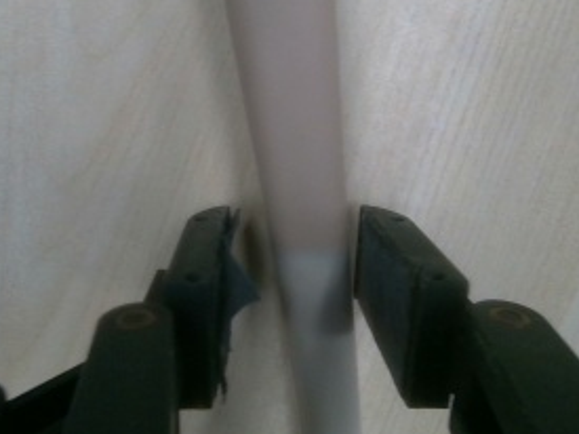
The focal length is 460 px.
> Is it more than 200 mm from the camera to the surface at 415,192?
No.
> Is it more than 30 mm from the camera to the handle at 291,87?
Yes.
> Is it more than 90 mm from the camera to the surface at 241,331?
Yes.
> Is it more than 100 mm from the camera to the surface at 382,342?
No.
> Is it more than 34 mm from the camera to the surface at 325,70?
Yes.
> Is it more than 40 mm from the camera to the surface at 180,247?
Yes.
